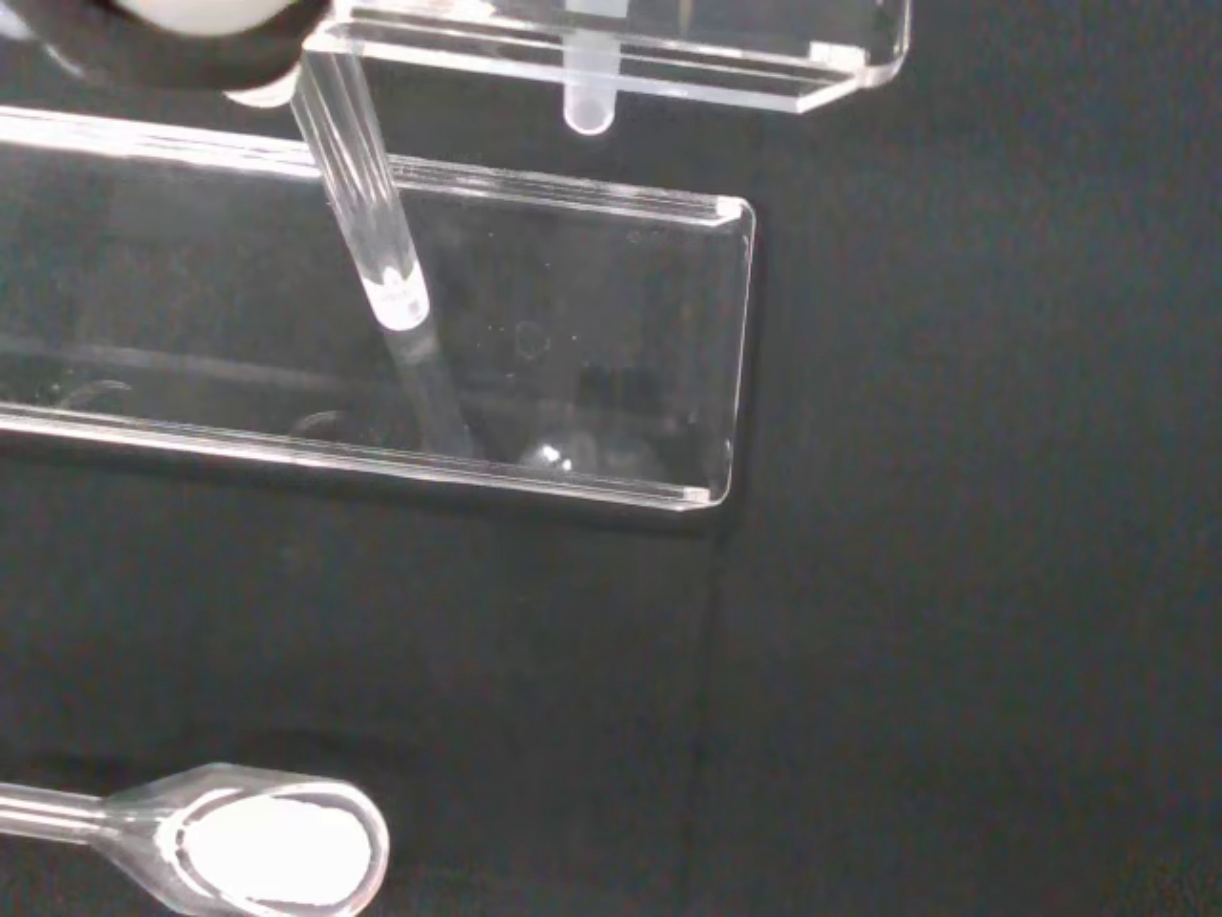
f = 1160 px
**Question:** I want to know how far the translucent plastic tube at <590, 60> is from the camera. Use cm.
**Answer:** Approx. 15.6 cm.

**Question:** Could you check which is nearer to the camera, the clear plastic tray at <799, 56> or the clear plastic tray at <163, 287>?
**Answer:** The clear plastic tray at <799, 56>.

